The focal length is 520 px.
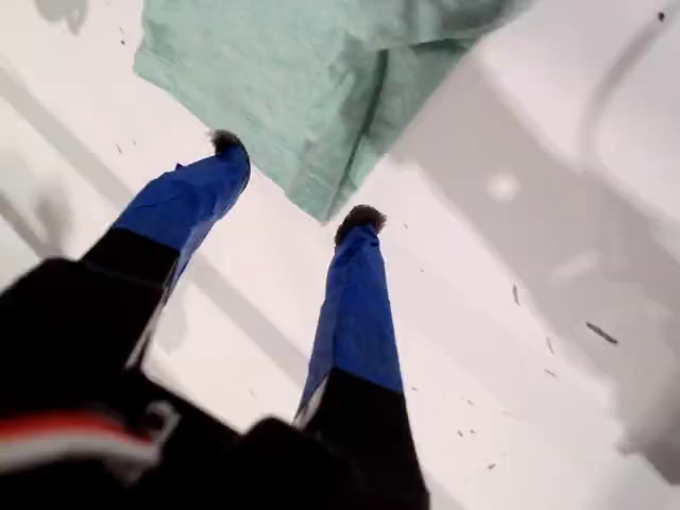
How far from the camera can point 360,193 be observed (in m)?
0.27

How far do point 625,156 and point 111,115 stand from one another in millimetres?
314

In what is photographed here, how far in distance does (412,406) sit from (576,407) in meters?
0.09

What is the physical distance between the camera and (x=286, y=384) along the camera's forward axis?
371 mm

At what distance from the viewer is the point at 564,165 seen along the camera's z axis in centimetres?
21.4

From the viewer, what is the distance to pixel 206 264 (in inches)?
14.45

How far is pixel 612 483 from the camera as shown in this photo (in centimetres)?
26.1

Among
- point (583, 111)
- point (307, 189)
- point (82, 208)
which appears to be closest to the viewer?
point (583, 111)

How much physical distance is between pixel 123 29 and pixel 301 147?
0.14 metres

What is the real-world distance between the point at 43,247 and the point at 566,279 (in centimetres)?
46.4

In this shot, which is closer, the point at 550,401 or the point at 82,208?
the point at 550,401

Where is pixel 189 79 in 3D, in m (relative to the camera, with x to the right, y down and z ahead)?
(-0.086, -0.104, 0.308)

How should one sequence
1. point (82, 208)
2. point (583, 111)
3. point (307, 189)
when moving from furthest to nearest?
point (82, 208), point (307, 189), point (583, 111)

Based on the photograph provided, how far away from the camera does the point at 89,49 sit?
345 millimetres

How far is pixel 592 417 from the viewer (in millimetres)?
252

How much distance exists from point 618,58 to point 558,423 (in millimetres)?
172

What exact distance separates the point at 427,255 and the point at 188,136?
16.9 centimetres

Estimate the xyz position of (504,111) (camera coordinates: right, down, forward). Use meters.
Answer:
(0.070, -0.060, 0.219)

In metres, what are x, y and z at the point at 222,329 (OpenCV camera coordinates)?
(-0.085, 0.055, 0.387)

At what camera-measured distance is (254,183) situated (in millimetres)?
311

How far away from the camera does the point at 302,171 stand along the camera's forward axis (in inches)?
11.31

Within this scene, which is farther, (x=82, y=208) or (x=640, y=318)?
(x=82, y=208)
